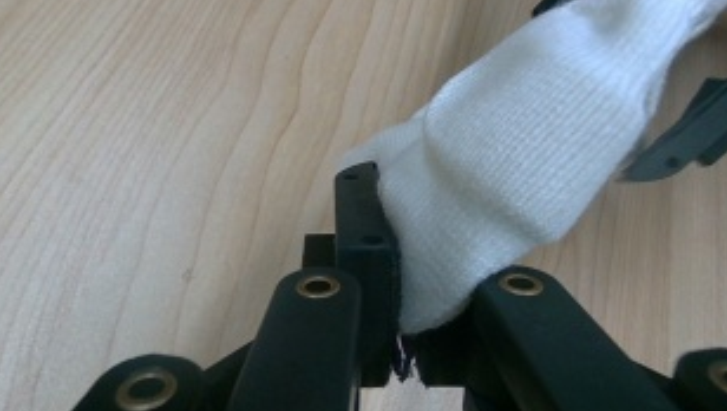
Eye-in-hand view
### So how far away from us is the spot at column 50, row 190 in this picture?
15.6 cm

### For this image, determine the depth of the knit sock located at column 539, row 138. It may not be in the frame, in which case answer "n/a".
8.0 cm

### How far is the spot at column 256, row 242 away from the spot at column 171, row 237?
2.6 cm

